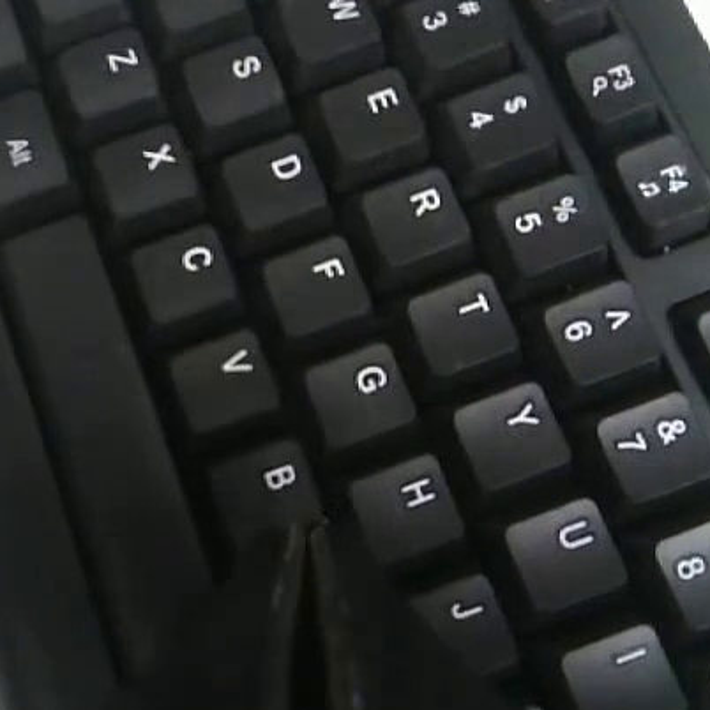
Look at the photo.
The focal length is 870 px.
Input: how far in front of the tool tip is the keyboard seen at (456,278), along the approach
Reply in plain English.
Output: Approximately 1.2 inches.
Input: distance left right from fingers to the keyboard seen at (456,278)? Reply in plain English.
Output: My estimate is 0.9 inches right.
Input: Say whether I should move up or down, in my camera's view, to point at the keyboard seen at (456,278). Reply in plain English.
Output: Up.
